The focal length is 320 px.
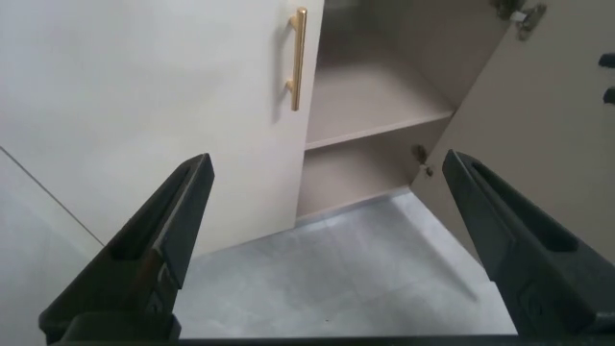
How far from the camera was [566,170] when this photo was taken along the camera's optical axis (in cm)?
53.1

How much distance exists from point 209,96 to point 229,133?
0.075 m

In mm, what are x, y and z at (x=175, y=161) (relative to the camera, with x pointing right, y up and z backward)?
(-189, 22, -453)

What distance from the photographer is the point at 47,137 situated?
0.345m

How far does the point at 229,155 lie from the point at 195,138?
6.9cm

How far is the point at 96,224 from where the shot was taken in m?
0.495

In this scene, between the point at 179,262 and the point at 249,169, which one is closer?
the point at 179,262

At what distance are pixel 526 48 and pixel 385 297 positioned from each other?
63.9 centimetres

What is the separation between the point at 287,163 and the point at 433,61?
43.1 cm

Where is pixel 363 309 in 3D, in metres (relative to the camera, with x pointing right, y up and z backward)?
(0.149, -0.344, -0.808)

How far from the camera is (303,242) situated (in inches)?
34.43

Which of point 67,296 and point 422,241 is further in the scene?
point 422,241

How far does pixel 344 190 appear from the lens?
85.2 centimetres

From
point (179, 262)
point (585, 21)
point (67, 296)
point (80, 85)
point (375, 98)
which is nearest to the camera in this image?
point (67, 296)

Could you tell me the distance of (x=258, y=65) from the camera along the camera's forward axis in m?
0.376

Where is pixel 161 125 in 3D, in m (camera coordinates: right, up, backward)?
(-0.180, 0.064, -0.391)

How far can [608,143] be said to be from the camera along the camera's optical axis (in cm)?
46.8

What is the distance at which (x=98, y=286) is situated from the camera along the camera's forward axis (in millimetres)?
68

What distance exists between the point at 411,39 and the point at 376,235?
0.532 m

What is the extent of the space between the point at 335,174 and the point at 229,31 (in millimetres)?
587

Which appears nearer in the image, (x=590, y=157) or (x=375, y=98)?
(x=590, y=157)

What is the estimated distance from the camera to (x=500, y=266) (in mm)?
89

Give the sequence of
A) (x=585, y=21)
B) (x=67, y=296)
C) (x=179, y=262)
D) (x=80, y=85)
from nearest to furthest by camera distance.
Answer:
(x=67, y=296) < (x=179, y=262) < (x=80, y=85) < (x=585, y=21)
